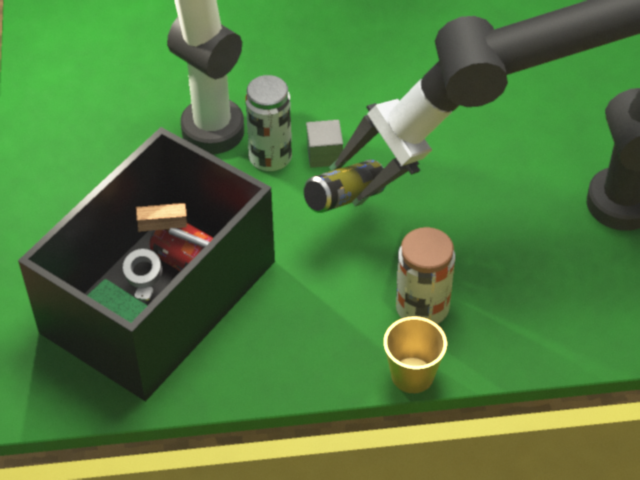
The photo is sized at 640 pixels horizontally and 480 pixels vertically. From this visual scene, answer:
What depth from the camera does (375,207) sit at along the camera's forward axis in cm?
213.9

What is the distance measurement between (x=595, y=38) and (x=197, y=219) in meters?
0.669

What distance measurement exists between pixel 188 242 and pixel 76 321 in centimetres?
21.9

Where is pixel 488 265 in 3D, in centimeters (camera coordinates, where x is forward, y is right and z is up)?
(206.7, 25.0, -3.8)

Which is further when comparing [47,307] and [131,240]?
[131,240]

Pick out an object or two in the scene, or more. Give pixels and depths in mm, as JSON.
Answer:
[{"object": "jar", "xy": [268, 123], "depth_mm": 2095}]

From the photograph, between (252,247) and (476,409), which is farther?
(476,409)

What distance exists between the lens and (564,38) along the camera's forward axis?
5.868 ft

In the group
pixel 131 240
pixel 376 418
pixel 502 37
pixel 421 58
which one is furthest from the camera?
pixel 376 418

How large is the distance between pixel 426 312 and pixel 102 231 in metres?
0.477

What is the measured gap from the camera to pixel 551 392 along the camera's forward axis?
1.941 metres

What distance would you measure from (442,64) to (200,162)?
15.55 inches

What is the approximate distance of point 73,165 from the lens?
2197 mm

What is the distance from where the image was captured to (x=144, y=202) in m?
2.058

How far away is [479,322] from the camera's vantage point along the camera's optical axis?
2.003 meters

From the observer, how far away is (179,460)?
1.399 m

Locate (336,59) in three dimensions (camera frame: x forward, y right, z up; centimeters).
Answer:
(234.3, 2.8, 30.4)

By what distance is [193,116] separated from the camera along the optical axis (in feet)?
7.212
